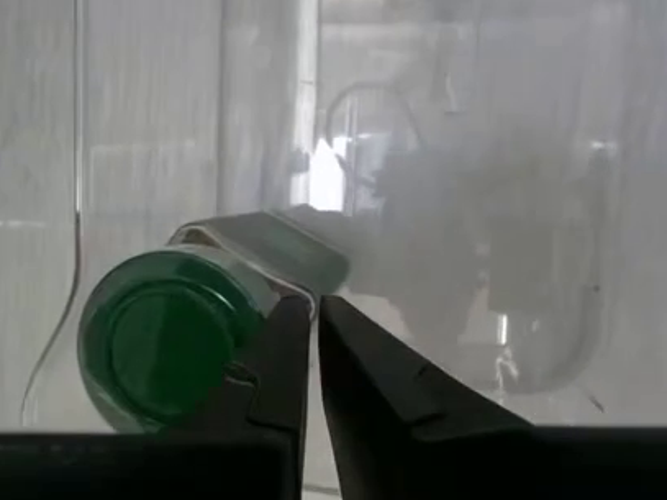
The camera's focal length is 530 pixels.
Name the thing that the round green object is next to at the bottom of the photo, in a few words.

the gripper's fingers

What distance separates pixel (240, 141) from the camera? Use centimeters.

21.7

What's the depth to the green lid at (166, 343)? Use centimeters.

11.1

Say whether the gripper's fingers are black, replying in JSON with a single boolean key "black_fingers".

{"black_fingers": true}

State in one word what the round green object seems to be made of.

plastic

